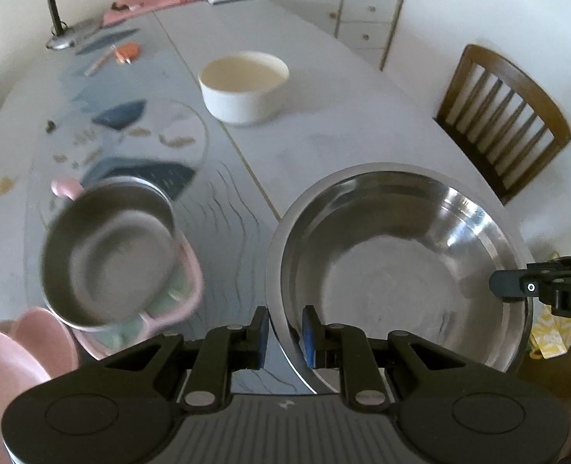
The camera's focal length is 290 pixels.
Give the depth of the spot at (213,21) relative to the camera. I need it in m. It's about 0.539 meters away.
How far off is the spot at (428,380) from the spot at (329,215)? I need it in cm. roughly 13.7 centimeters
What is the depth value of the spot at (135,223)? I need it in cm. The depth is 22.7 centimeters.
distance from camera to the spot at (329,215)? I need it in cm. 18.8 centimeters, roughly.
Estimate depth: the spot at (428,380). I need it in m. 0.060 meters from the camera.
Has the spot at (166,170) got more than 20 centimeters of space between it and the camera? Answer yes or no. yes
